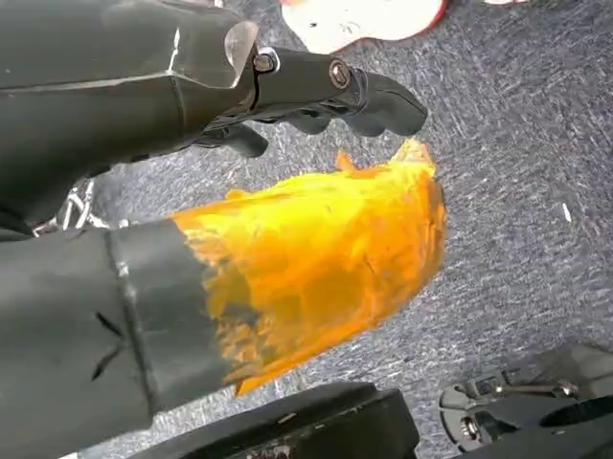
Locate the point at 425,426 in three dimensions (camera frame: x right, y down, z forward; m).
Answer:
(0.156, 0.258, 0.527)

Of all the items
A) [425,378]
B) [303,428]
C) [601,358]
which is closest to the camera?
[303,428]

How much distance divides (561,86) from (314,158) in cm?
35.5

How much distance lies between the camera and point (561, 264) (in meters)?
0.462

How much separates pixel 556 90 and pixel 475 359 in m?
0.345

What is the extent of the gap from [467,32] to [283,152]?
0.334m

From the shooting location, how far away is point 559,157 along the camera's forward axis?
474 mm

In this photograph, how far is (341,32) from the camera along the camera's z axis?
2.102 feet

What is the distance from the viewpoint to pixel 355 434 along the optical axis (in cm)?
9.9

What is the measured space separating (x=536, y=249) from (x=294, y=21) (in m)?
0.509

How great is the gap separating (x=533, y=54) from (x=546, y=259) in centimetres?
25.8

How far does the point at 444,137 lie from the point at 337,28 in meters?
0.251

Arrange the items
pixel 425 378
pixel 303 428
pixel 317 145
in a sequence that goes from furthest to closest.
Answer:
1. pixel 317 145
2. pixel 425 378
3. pixel 303 428

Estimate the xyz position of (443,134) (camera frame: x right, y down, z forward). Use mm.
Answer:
(189, -131, 557)

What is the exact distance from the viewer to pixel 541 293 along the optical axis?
471 mm

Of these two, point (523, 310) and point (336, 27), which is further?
point (336, 27)

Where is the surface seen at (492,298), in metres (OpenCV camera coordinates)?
(0.232, 0.086, 0.500)

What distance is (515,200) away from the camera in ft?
1.628

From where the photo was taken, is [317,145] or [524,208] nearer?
[524,208]

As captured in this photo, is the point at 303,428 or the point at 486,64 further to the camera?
the point at 486,64

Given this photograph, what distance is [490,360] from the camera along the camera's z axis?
1.617 feet

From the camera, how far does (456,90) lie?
1.820 feet

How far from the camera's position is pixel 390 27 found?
60.5cm
